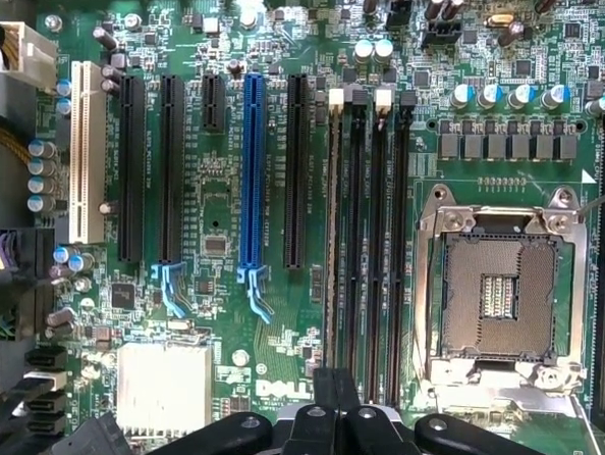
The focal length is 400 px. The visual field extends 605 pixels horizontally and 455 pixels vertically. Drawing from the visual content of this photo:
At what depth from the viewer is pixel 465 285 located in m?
0.19

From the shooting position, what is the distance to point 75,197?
0.19 metres

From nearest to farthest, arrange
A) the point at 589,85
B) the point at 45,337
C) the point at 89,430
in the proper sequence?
the point at 89,430, the point at 589,85, the point at 45,337

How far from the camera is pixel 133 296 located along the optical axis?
203 mm

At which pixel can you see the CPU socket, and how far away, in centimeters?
(501, 286), 18.7 centimeters

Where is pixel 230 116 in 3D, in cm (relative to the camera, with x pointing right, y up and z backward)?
(-3.5, 5.4, -19.7)

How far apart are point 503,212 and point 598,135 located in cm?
5.6

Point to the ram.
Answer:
(333,236)

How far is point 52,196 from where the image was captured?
203 millimetres

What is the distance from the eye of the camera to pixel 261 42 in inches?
7.68

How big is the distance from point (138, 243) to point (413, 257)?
134 millimetres

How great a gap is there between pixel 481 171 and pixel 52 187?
0.21m

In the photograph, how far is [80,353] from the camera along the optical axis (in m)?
0.20

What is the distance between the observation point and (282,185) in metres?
0.20

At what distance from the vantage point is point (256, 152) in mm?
188

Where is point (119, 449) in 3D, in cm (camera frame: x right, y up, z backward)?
(-7.4, -9.0, -16.0)

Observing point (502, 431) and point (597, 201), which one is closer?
point (597, 201)

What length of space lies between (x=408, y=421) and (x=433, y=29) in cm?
18.3

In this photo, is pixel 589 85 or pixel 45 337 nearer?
pixel 589 85
